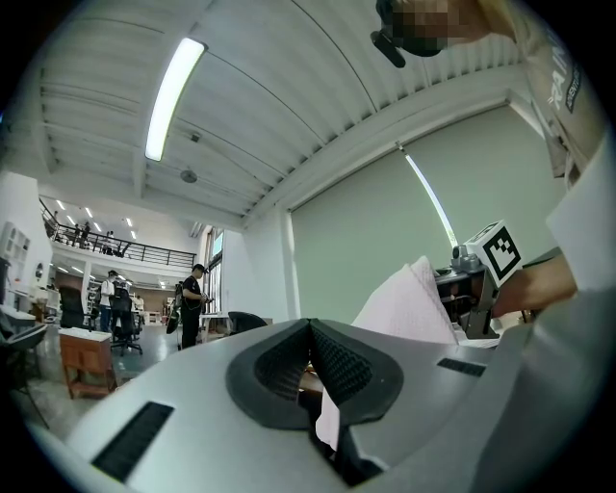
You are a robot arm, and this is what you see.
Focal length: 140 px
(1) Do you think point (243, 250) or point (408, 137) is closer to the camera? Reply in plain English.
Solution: That's point (408, 137).
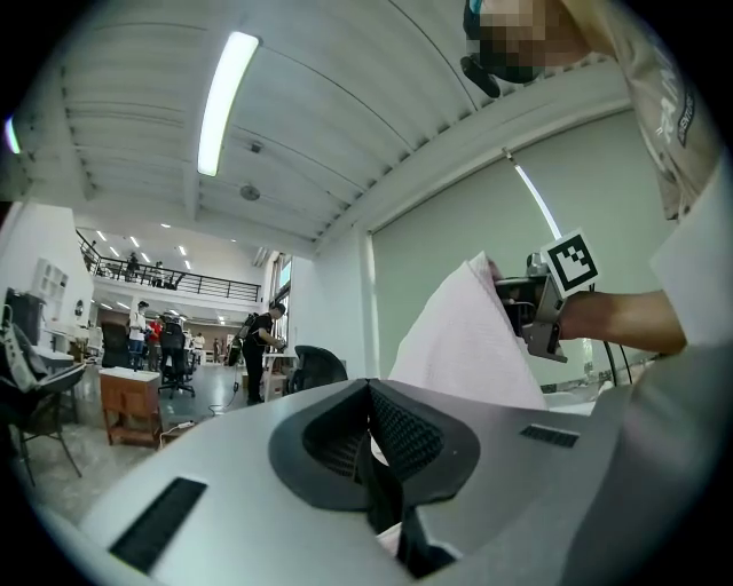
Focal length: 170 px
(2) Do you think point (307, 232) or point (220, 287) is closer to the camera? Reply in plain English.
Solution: That's point (307, 232).
